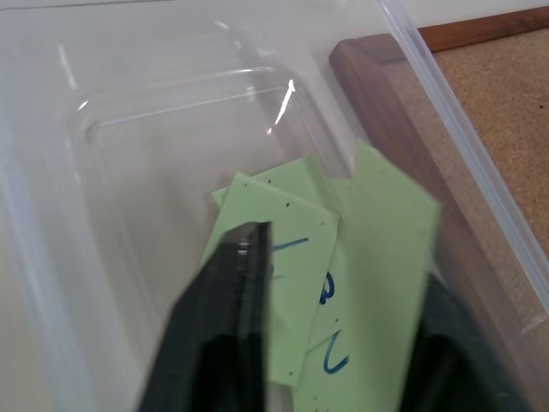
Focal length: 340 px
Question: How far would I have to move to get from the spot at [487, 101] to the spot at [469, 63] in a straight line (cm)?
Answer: 2.8

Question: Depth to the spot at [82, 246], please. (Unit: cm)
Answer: 11.9

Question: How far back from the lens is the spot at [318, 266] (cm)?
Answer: 14.6

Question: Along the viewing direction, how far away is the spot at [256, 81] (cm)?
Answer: 16.5

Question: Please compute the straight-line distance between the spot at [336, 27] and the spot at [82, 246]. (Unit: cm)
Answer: 17.2

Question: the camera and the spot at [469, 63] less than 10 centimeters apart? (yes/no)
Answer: No.

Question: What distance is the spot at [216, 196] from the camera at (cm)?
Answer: 13.9

